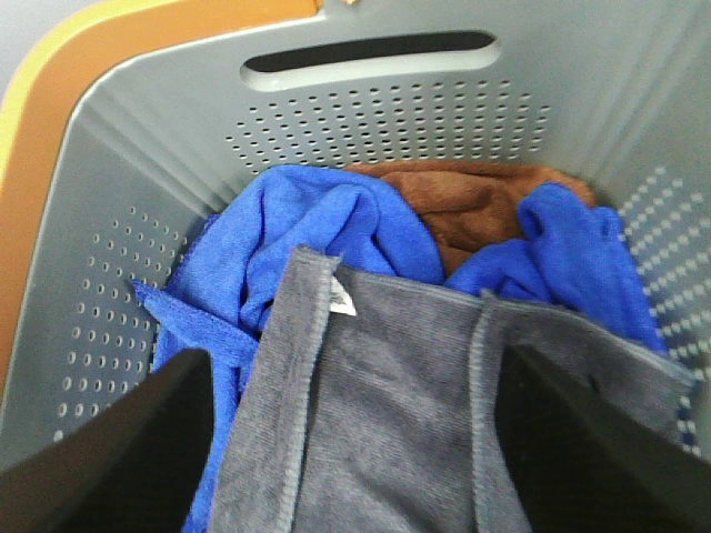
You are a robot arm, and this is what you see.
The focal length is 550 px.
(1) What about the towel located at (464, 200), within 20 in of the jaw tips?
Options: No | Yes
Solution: Yes
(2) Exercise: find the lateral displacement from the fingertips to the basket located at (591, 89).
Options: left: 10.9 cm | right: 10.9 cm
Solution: right: 10.9 cm
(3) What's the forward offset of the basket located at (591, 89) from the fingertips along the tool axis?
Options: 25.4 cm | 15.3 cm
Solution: 15.3 cm
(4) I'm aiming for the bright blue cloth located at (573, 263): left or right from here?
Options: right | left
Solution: right
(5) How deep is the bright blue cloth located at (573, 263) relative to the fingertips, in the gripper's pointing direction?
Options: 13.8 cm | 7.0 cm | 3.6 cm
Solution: 13.8 cm
